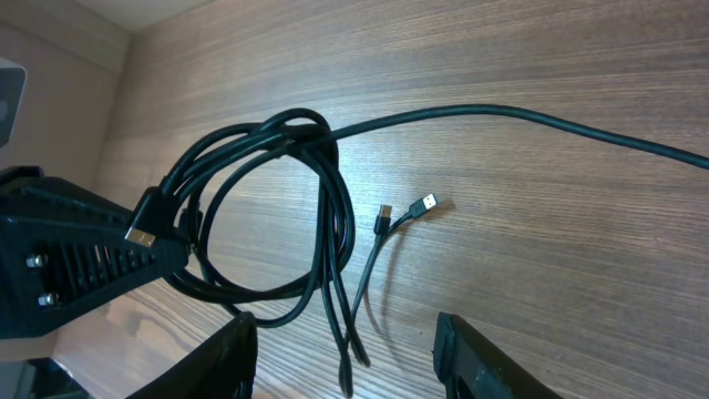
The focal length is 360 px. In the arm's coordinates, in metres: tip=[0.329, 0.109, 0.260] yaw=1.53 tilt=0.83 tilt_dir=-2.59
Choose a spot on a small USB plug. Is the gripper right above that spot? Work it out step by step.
Small USB plug: pixel (427, 203)
Going straight down, the gripper lands at: (508, 297)
Offset right in the picture ≈ -0.071 m
Offset up in the picture ≈ 0.092 m
Picture right, in the arm's axes = (cos(yaw), sin(yaw)) = (cos(1.53), sin(1.53)) = (0.041, 0.999)
Picture up, in the arm's axes = (-sin(yaw), cos(yaw)) = (-0.999, 0.041)
Move = offset right × picture right + offset up × picture up = -0.071 × (0.041, 0.999) + 0.092 × (-0.999, 0.041) = (-0.095, -0.067) m
Goal = tip + move = (0.329, 0.109) + (-0.095, -0.067) = (0.234, 0.042) m
Distance to move = √((-0.095)² + (-0.067)²) = 0.116 m
Lined up (within 0.02 m)? 0.116 ≥ 0.02, so no
